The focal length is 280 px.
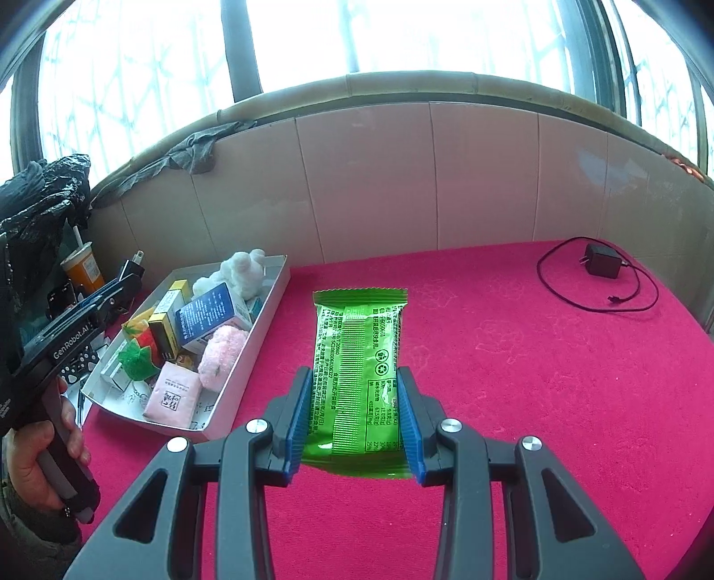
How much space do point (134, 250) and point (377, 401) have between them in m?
0.612

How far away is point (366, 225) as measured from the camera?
1.422ft

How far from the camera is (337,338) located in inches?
4.94

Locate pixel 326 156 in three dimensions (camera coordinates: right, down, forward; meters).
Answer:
(-0.040, -0.219, 0.368)

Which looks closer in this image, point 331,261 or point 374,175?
point 374,175

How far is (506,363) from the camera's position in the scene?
249mm

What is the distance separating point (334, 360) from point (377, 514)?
0.462 ft

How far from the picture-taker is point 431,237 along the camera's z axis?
1.449ft

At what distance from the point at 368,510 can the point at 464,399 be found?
13.0cm

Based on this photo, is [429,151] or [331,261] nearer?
[429,151]

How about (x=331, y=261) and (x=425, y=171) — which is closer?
(x=425, y=171)

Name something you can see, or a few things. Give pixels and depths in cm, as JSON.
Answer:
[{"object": "green snack packet", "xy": [359, 370], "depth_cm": 11.2}, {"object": "crowded white tray", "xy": [272, 308], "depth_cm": 35.7}]

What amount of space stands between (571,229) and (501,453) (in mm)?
565

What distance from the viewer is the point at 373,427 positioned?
9.5cm

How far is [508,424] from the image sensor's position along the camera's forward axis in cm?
19.6

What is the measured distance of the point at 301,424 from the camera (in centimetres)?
8.5

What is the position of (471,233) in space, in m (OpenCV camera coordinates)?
(0.203, -0.120, 0.435)

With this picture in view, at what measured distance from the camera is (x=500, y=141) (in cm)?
33.7
